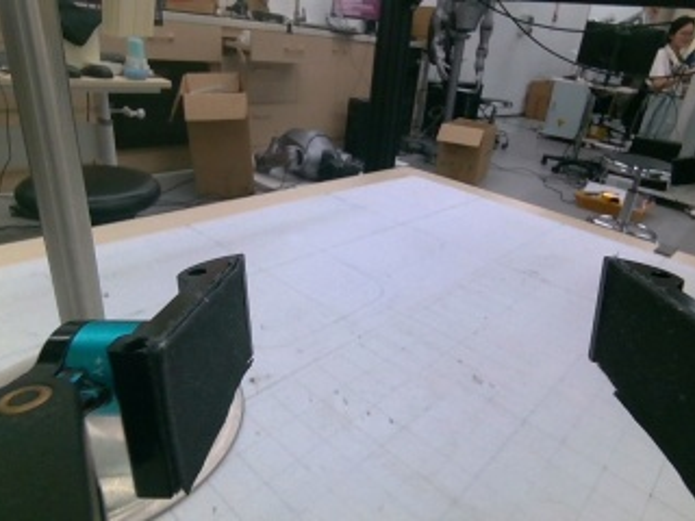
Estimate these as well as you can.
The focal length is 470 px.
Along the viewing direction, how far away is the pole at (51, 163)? 191 mm.
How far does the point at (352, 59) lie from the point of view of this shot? 3163 mm.
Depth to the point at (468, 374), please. 315 mm.
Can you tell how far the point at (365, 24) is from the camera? 3389 mm.
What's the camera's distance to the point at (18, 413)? 58 mm.
